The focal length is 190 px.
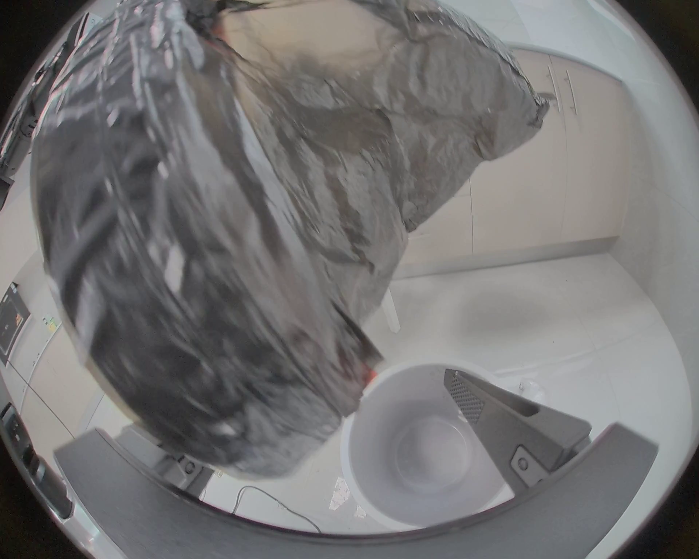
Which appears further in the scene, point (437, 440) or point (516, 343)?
point (516, 343)

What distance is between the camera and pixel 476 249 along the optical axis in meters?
0.60

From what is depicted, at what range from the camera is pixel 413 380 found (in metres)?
0.27

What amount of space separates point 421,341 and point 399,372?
33.6 cm

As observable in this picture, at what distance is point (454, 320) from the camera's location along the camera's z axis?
570mm

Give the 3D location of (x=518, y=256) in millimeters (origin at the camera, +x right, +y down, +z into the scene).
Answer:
(705, -97, 618)

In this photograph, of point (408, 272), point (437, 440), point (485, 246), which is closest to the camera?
point (437, 440)

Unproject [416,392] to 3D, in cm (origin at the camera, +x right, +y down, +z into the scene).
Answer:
(11.8, 19.8, 29.2)

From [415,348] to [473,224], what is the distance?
453 millimetres

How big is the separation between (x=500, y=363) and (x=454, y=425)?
0.22m

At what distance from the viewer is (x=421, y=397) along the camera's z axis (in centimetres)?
30.5

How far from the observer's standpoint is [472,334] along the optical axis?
1.643 feet

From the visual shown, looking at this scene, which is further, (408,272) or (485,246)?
(408,272)

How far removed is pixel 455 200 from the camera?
519 millimetres

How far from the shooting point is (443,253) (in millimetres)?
650

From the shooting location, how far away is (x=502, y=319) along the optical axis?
491 mm

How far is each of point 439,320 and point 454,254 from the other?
25.0 centimetres

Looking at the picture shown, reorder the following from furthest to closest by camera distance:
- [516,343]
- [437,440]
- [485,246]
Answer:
1. [485,246]
2. [516,343]
3. [437,440]

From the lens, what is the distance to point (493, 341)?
17.92 inches

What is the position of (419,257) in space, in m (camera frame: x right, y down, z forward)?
(0.264, -0.085, 0.685)

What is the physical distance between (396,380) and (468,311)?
45.6cm

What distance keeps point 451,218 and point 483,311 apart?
0.33 m

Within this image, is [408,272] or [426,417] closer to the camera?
[426,417]
